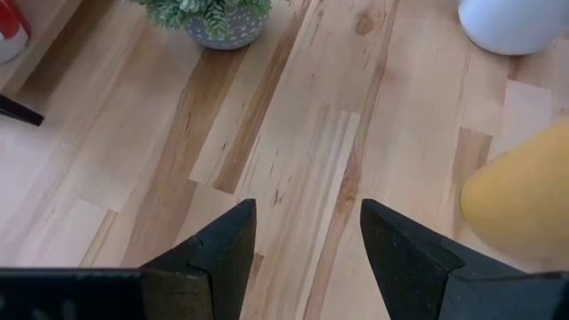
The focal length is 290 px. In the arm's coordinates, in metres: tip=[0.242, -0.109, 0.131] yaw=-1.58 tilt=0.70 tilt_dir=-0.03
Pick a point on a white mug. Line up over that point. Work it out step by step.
White mug: at (512, 27)
Spot straight below the gripper: (296, 243)
Offset right in the picture: about 0.204 m
Offset up in the picture: about 0.192 m
Picture right, in the arm's axes = (cos(yaw), sin(yaw)) = (cos(-1.58), sin(-1.58)) = (-0.009, -1.000)
Picture up, in the arm's axes = (-sin(yaw), cos(yaw)) = (1.000, -0.009)
Move = offset right * picture right + offset up * picture up = 0.204 * (-0.009, -1.000) + 0.192 * (1.000, -0.009) = (0.190, -0.206) m
Goal = tip + move = (0.242, -0.109) + (0.190, -0.206) = (0.432, -0.315) m
Distance to move = sqrt(0.190^2 + (-0.206)^2) = 0.280 m
Already lined up (within 0.02 m)? 0.280 >= 0.02, so no
